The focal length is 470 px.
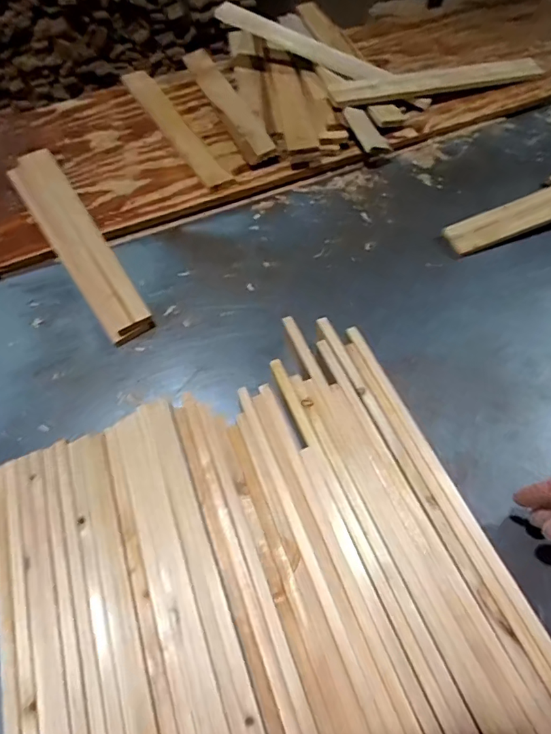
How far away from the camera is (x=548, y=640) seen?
450 mm

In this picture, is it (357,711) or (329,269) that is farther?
(329,269)

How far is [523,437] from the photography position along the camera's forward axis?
0.626 meters

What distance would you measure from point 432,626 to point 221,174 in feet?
2.655

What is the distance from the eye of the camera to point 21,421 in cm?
67.6

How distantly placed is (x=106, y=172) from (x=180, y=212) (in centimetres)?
21.7

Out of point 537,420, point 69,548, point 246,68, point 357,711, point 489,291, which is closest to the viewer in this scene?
point 357,711

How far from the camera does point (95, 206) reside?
914 millimetres

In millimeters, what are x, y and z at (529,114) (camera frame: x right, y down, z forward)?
(526, -524, 967)

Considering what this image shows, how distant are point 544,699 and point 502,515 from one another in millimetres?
189

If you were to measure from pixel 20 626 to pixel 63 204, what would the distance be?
674 millimetres

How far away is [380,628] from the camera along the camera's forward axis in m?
0.469

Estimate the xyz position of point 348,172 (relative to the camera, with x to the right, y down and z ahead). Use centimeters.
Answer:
(14.5, -38.9, 92.9)

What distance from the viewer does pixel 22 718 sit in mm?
439

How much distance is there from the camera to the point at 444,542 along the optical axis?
0.505 meters

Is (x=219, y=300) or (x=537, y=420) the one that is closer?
(x=537, y=420)

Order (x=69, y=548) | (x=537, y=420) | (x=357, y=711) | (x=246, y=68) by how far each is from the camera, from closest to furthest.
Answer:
(x=357, y=711) < (x=69, y=548) < (x=537, y=420) < (x=246, y=68)

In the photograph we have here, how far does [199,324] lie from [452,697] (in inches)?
22.65

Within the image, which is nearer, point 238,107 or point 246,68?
point 238,107

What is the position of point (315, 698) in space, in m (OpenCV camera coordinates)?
(0.038, 0.314, 0.440)

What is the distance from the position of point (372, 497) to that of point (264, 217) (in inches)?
22.29

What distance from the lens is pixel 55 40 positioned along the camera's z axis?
1.762 meters

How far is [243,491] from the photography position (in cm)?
55.2
